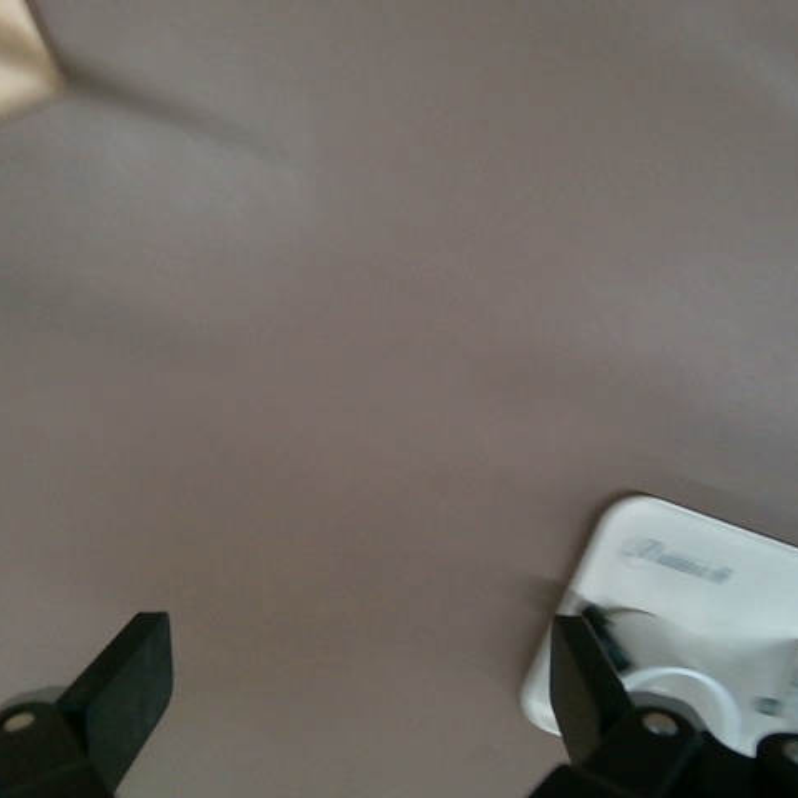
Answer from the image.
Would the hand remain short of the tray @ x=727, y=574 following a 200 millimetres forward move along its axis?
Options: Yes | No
Yes
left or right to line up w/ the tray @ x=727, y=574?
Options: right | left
right
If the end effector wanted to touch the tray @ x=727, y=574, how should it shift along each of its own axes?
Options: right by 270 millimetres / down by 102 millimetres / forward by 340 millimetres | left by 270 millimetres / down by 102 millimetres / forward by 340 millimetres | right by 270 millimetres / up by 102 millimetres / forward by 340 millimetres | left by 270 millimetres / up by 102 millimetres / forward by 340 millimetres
right by 270 millimetres / down by 102 millimetres / forward by 340 millimetres
